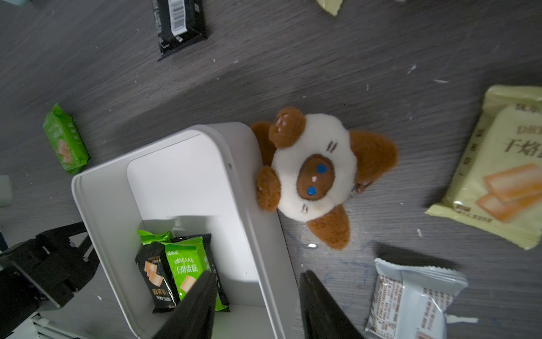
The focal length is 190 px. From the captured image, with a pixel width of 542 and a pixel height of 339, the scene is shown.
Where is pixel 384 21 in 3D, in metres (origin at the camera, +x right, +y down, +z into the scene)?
(0.078, -0.088, 0.121)

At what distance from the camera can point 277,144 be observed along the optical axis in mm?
132

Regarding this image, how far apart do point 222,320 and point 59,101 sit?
13.83 inches

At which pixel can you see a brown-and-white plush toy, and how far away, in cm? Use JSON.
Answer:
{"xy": [317, 173], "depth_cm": 12.2}

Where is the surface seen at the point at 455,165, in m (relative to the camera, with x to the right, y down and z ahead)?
(0.127, -0.003, 0.125)

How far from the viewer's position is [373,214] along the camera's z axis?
5.94 inches

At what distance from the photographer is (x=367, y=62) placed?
129mm

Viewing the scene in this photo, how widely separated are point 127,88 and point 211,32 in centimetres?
12.3

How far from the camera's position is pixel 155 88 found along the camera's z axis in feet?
0.662

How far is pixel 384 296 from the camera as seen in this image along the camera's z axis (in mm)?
149

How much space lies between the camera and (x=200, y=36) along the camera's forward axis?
6.13 inches

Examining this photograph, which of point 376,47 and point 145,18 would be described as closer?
point 376,47

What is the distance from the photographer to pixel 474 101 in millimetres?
115

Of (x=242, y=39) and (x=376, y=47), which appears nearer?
(x=376, y=47)

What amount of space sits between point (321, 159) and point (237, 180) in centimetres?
5.5

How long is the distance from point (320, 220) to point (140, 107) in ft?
0.723

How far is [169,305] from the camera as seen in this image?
21.7cm

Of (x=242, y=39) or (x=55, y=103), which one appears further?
(x=55, y=103)
